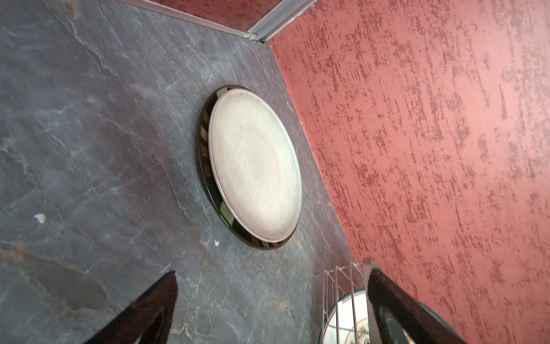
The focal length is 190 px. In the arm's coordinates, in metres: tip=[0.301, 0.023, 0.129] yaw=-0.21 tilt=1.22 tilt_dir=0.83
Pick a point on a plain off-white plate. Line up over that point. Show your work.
Plain off-white plate: at (251, 149)
Where the gripper would land: (149, 282)
Error right in the image ≈ 0.090 m
Error up in the image ≈ 0.158 m
Image right, in the arm's axes = (cos(yaw), sin(yaw)) = (cos(-0.21), sin(-0.21)) = (0.978, -0.208)
Image up, in the arm's axes = (-sin(yaw), cos(yaw)) = (0.208, 0.978)
Move = error right × image right + error up × image up = 0.090 × (0.978, -0.208) + 0.158 × (0.208, 0.978) = (0.121, 0.136) m
Goal = tip + move = (0.301, 0.023) + (0.121, 0.136) = (0.422, 0.159) m
Length of the move = √(0.121² + 0.136²) = 0.182 m
Lined up to begin with (within 0.02 m)? 0.182 ≥ 0.02, so no
